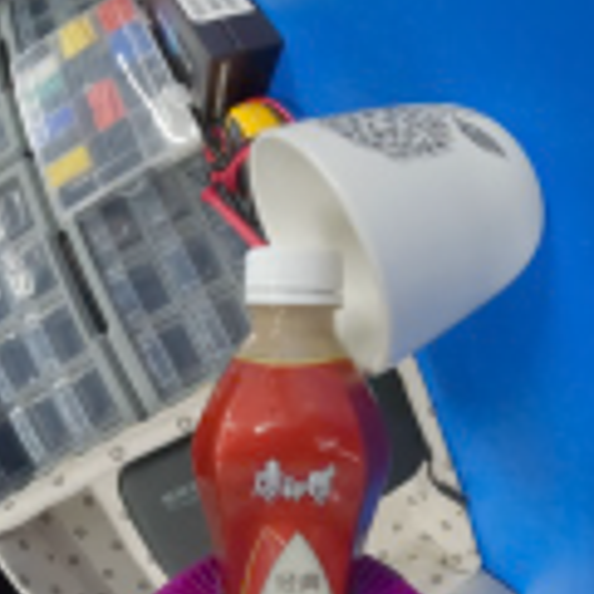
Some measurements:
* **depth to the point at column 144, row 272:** 353 millimetres
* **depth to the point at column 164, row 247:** 359 millimetres
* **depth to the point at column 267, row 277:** 99 millimetres
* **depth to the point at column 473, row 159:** 119 millimetres
